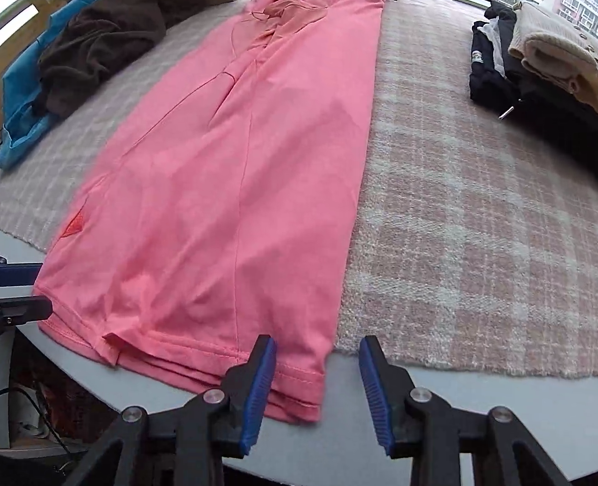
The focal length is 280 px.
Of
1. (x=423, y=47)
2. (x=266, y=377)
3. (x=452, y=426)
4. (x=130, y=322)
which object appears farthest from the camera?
(x=423, y=47)

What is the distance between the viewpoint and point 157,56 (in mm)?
318

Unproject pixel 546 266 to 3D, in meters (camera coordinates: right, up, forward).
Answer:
(0.159, -0.011, 0.130)

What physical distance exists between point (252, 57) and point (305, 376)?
0.31m

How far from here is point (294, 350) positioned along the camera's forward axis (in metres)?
0.13

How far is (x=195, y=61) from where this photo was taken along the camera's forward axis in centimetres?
27.8

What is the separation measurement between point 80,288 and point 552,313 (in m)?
0.32

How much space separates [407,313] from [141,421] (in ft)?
0.42

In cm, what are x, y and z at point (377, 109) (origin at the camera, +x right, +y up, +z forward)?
(6.0, 10.7, 20.1)

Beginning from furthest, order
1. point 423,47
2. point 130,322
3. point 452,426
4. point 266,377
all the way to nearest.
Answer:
point 423,47 > point 130,322 > point 266,377 > point 452,426

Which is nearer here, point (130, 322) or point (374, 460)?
point (374, 460)

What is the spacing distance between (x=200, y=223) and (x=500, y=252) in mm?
186

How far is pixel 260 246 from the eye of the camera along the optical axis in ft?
0.52

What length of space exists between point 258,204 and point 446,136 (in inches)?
5.78

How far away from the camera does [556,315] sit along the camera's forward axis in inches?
4.54

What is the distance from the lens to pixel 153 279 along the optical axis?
6.23 inches

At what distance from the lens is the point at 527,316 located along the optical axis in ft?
0.40

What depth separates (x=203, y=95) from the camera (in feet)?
0.78

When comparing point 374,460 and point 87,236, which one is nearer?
point 374,460

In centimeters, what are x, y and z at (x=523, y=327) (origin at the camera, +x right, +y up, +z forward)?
(12.9, -4.5, 11.9)

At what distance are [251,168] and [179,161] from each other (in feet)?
0.20

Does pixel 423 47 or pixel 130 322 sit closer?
pixel 130 322

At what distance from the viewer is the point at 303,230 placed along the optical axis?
160 millimetres
